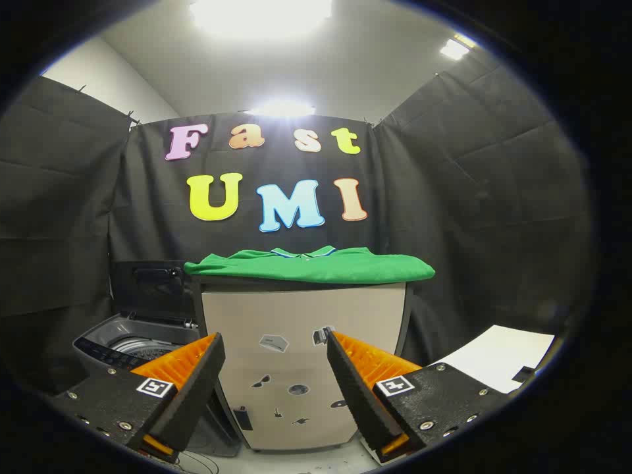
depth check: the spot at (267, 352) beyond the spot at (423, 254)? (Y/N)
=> N.
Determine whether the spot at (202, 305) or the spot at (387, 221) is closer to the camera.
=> I'd say the spot at (202, 305).
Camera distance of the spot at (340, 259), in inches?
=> I'd say 16.4 inches.
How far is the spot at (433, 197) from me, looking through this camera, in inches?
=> Maybe 38.5 inches.
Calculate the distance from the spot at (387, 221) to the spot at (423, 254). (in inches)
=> Looks like 12.9 inches.
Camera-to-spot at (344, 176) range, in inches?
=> Close to 49.4 inches.
